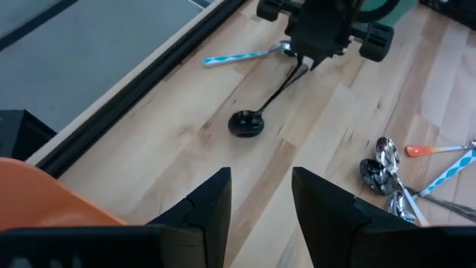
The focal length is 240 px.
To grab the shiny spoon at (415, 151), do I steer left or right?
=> right
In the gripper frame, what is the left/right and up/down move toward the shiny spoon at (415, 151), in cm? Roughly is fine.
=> right 26 cm and down 9 cm
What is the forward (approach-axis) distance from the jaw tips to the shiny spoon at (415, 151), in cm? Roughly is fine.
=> 24 cm
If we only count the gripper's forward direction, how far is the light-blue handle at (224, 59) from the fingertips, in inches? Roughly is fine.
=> 12 in
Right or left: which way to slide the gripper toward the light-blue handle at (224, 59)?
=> left
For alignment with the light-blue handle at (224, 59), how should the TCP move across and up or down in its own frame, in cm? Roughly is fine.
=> left 4 cm and up 4 cm
